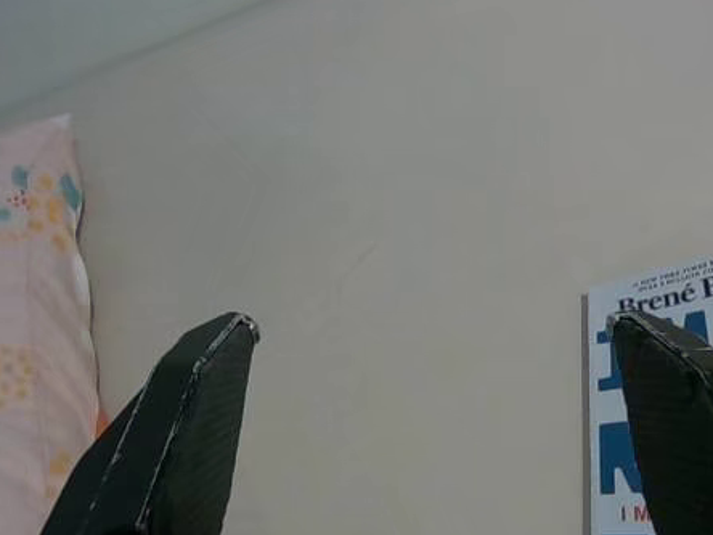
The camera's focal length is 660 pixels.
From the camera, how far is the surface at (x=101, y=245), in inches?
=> around 24.9 in
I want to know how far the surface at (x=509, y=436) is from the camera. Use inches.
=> around 15.3 in
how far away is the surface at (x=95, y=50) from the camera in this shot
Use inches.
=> around 33.7 in
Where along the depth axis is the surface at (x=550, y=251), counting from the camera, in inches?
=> around 18.6 in
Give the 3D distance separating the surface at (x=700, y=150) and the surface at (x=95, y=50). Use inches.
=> around 28.3 in
